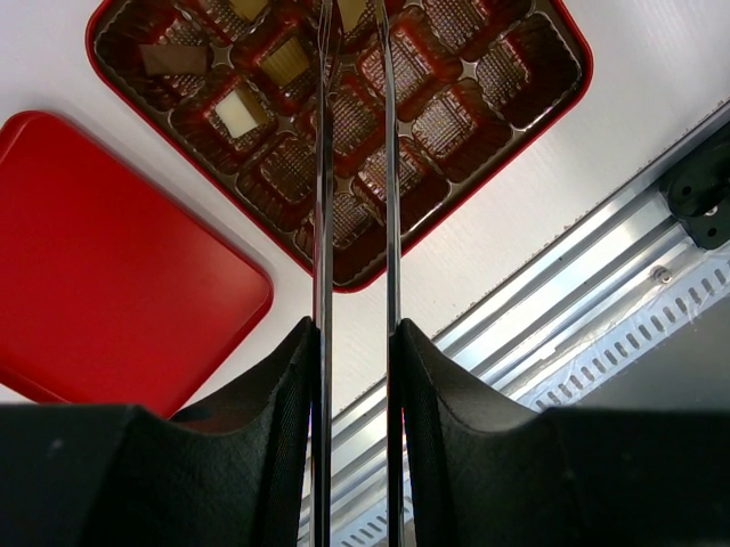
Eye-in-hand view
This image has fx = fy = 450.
Question: If the gripper was sweeping leftward in the camera view to line up with the red lid and stopped now, which describes its error, overshot or stopped short?
a. stopped short
b. overshot
Answer: a

Question: For the tray near <491, 71> to come early in a sideways sweep across the picture, which side should the sweep start on, right or left?
a. left
b. right
Answer: b

Question: To move the red lid toward the frame edge it is already nearest, should the wrist yaw right or left?
a. right
b. left
Answer: a

